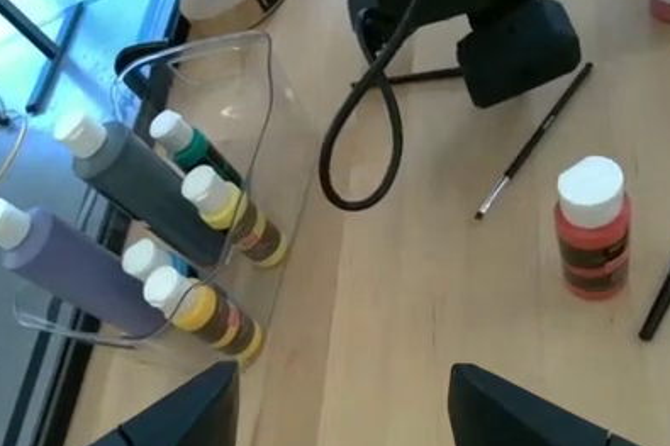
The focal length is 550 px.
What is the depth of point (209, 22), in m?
0.61
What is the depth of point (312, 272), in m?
0.42
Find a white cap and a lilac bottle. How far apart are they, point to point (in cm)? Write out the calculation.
White cap: at (589, 183), depth ≈ 24.7 cm
Lilac bottle: at (55, 256), depth ≈ 37.4 cm
Difference in the image plane ≈ 29.7 cm
Depth difference = 37.4 - 24.7 = 12.7 cm
Total distance = sqrt(difference in the image plane^2 + depth difference^2) = sqrt(29.7^2 + 12.7^2) = 32.3 cm
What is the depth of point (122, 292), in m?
0.42
